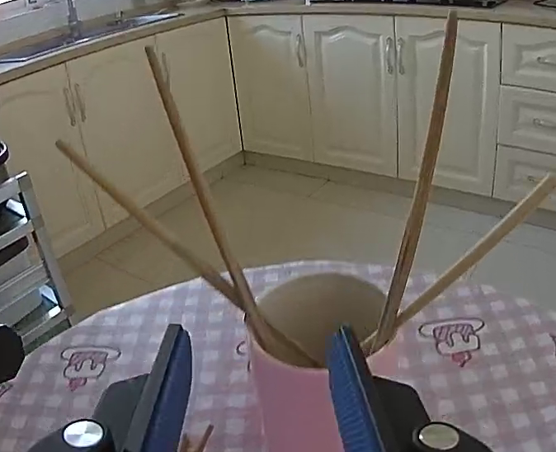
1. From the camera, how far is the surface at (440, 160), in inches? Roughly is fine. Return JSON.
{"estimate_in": 74}
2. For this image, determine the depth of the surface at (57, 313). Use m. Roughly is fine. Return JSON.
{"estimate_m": 1.01}
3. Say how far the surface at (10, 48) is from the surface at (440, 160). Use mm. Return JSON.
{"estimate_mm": 1845}
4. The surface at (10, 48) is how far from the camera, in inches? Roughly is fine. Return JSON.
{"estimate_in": 74}
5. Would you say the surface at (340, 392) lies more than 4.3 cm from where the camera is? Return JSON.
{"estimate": true}
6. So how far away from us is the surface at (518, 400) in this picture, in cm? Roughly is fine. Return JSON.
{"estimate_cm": 31}
